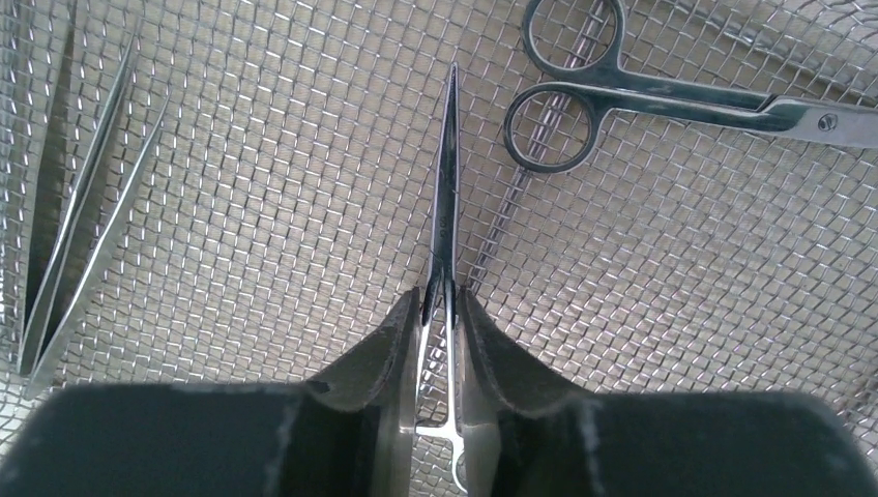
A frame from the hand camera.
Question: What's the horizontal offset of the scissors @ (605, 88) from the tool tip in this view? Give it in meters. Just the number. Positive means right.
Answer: 0.048

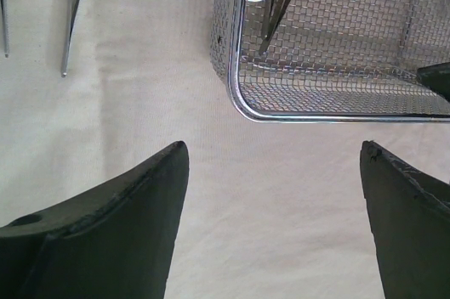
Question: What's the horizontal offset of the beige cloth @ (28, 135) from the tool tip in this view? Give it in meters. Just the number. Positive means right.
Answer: -0.149

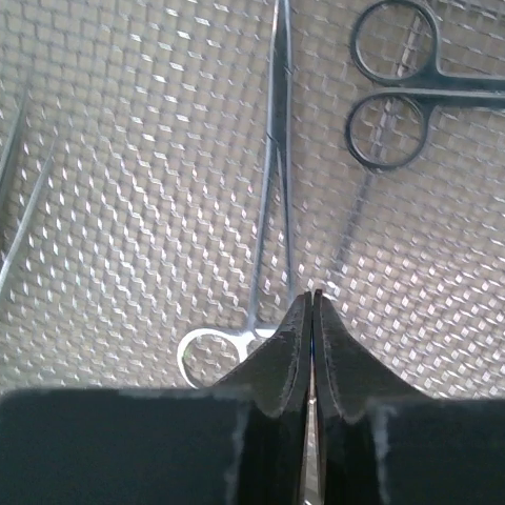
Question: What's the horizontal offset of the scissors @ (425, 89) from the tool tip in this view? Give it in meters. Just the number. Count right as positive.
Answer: 0.037

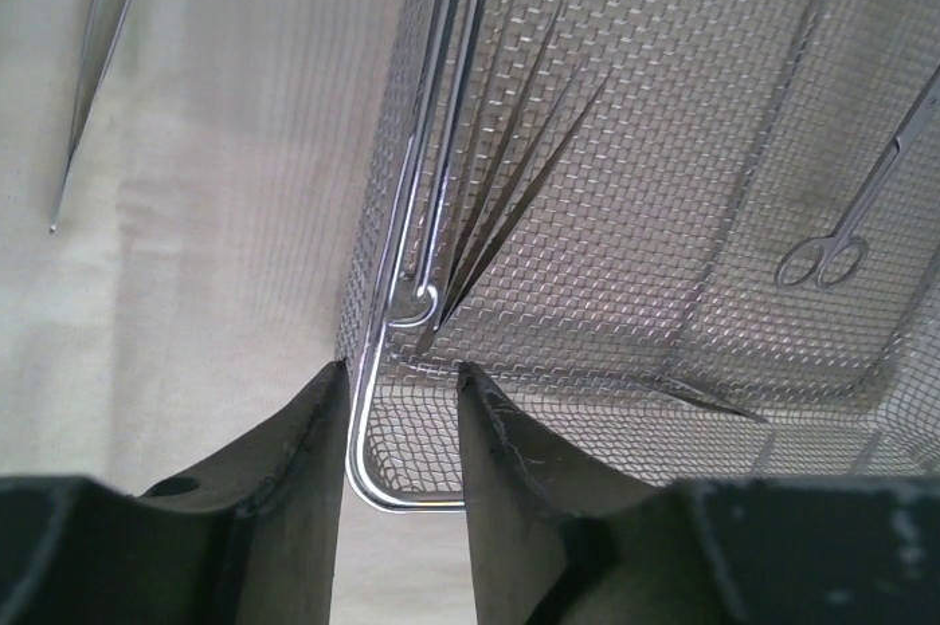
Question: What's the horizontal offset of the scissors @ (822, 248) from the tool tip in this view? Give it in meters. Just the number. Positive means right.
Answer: 0.211

